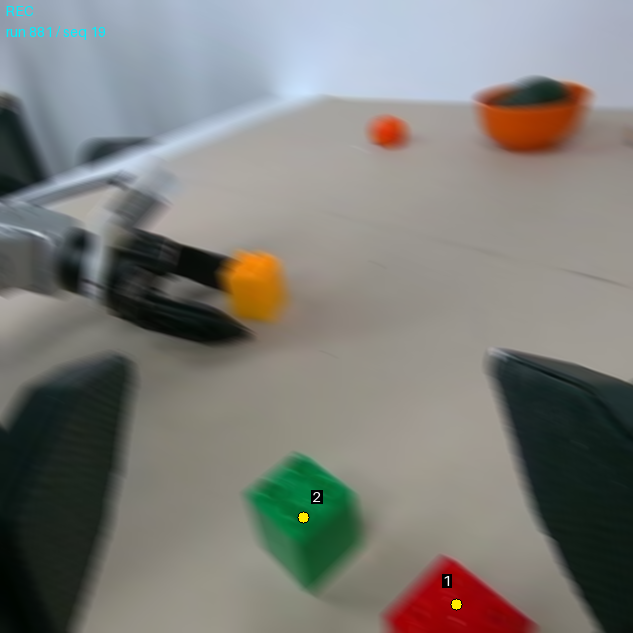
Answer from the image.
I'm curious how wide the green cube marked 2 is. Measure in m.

0.046

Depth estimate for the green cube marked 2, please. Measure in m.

0.188

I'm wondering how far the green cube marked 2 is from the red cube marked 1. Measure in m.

0.056

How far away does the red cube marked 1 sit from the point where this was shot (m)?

0.156

